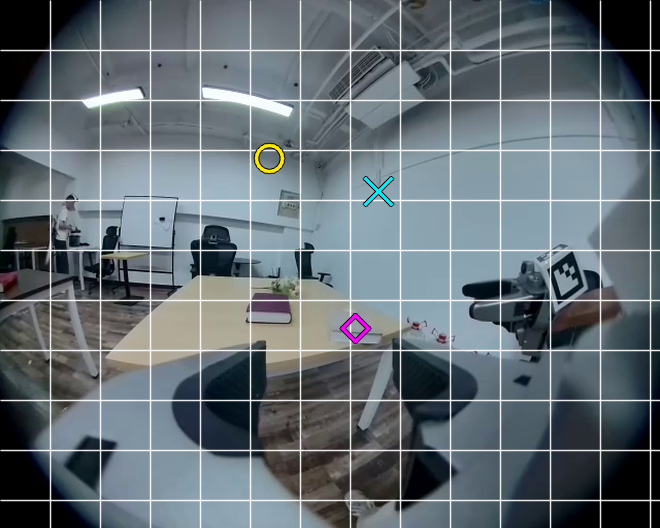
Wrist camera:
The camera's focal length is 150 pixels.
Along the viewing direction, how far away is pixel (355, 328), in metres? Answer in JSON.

{"estimate_m": 0.48}

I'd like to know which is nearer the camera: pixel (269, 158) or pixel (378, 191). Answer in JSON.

{"estimate": "pixel (378, 191)"}

